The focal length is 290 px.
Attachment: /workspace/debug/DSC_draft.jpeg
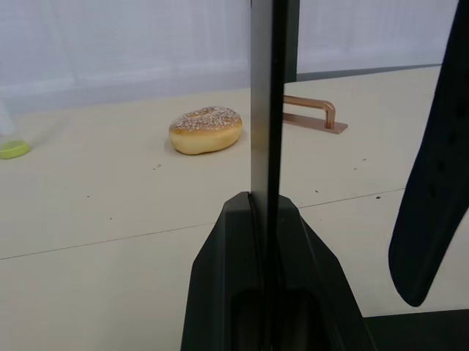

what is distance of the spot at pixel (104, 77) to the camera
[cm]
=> 71.4cm
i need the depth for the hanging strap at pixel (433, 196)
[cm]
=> 6.4cm
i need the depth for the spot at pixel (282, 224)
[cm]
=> 7.3cm
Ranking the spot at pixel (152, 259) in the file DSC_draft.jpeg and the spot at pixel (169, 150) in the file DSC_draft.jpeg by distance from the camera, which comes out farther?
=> The spot at pixel (169, 150) in the file DSC_draft.jpeg
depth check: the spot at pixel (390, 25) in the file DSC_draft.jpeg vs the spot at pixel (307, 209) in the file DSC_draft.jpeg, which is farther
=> The spot at pixel (390, 25) in the file DSC_draft.jpeg
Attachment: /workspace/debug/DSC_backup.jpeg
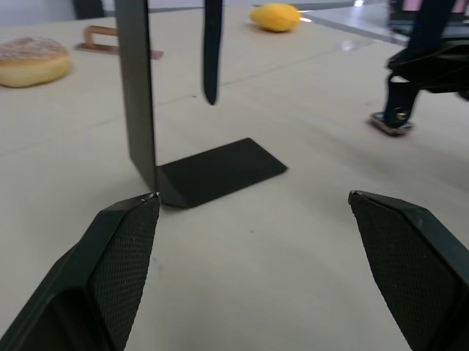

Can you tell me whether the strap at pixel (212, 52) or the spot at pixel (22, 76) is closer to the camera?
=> The strap at pixel (212, 52)
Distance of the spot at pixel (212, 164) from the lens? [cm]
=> 23.5cm
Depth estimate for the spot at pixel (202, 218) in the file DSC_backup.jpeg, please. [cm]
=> 19.2cm
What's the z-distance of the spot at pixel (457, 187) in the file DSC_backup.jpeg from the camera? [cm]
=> 22.8cm
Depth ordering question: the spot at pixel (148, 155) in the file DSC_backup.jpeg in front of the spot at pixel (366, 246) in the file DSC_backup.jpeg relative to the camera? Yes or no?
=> No
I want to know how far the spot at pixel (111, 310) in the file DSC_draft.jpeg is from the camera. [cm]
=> 16.4cm
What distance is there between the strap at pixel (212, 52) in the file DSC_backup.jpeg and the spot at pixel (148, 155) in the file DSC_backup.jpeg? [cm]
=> 6.8cm
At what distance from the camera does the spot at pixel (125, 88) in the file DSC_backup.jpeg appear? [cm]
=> 16.8cm
